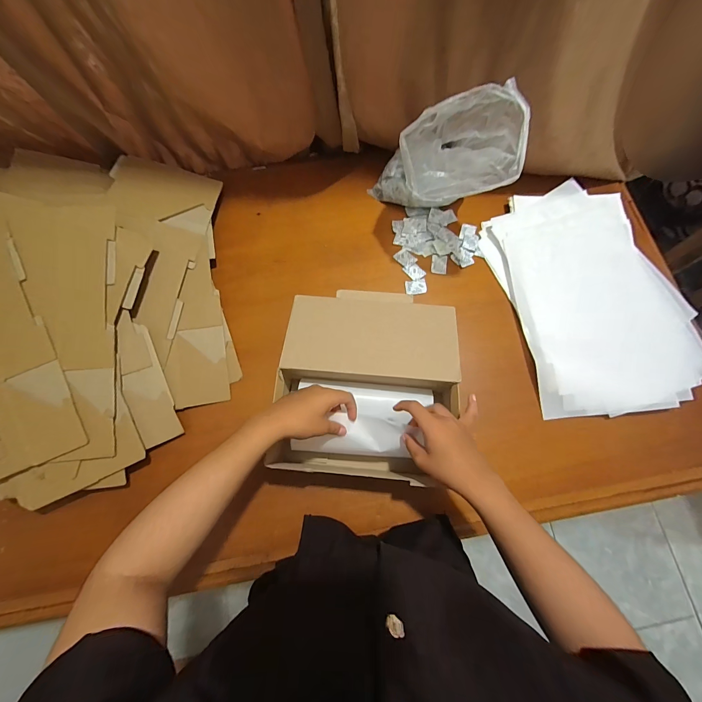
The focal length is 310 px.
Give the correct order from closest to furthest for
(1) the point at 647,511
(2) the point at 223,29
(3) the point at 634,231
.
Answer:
(2) the point at 223,29 → (3) the point at 634,231 → (1) the point at 647,511

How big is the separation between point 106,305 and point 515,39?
69.6 cm

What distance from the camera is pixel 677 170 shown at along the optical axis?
1215 mm

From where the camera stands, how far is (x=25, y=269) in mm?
475

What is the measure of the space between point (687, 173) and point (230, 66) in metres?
1.639

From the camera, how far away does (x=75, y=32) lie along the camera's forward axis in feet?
1.378

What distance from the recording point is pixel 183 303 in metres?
0.554

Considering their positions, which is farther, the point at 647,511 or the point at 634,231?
the point at 647,511

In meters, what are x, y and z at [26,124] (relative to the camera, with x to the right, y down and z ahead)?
(-0.576, -0.403, 0.553)

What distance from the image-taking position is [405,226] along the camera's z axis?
0.618 meters

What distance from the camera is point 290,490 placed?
0.503 meters

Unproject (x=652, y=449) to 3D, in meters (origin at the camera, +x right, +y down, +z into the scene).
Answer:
(0.493, 0.162, 0.509)

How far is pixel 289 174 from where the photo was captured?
684 millimetres

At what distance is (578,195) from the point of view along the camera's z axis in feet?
1.995

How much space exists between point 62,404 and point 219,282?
11.85 inches

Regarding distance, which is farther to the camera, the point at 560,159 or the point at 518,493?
the point at 560,159

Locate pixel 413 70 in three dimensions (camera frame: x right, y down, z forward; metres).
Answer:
(0.101, -0.453, 0.502)

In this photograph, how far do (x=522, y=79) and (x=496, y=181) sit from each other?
15.5cm

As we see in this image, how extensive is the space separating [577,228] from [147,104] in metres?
0.808

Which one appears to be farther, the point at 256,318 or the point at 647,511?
the point at 647,511

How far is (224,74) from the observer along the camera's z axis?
464 millimetres

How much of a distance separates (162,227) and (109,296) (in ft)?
0.508

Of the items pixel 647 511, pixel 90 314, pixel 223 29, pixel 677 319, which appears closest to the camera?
pixel 223 29
